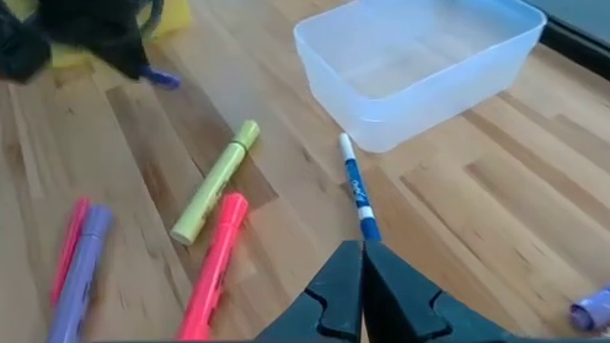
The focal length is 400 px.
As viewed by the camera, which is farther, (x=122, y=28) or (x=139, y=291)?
(x=122, y=28)

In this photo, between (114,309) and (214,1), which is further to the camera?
(214,1)

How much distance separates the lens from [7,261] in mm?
311

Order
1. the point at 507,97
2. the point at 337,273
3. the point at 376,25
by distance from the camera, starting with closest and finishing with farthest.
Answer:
the point at 337,273 < the point at 507,97 < the point at 376,25

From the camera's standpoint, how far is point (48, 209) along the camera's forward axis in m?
0.339

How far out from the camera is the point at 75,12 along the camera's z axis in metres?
0.312

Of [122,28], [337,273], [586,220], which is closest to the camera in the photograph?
[337,273]

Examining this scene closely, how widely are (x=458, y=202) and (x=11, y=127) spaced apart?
1.420 ft

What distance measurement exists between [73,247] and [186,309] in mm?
105

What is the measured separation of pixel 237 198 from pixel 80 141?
0.188 metres

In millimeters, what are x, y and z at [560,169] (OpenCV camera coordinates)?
(204, -2, 304)

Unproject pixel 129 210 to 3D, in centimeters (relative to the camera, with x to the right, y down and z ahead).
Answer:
(-14.2, 3.2, 32.8)

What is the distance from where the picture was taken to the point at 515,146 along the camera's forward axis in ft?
1.058

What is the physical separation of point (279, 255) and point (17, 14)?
0.427 m

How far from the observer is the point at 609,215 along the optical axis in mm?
273

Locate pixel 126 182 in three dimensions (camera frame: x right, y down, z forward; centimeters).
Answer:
(-15.3, 1.0, 34.8)

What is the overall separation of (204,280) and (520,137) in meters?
0.278

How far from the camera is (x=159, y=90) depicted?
0.425m

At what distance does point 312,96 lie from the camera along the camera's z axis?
39.0cm

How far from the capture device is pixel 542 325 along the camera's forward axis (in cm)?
23.3

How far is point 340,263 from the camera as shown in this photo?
0.086m

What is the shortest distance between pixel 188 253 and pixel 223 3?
0.362m

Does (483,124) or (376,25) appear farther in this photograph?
(376,25)
